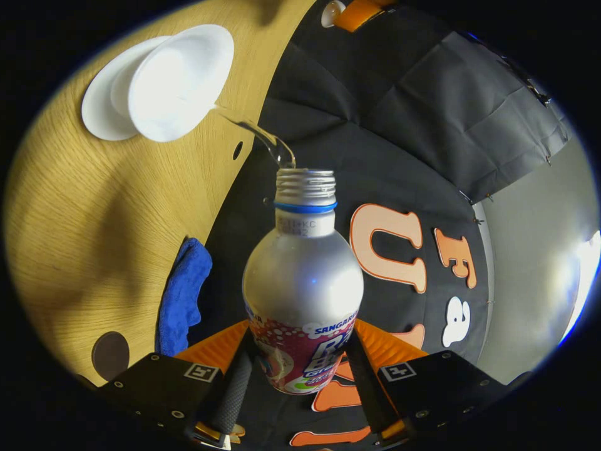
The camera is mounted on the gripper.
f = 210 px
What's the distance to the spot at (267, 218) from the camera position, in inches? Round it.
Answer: roughly 20in
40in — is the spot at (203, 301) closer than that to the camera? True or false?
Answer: true
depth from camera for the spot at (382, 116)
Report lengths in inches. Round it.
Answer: roughly 25in
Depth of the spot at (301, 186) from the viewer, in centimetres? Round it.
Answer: roughly 7cm
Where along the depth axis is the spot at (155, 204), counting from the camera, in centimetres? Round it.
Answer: roughly 20cm
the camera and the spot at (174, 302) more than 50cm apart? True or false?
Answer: false
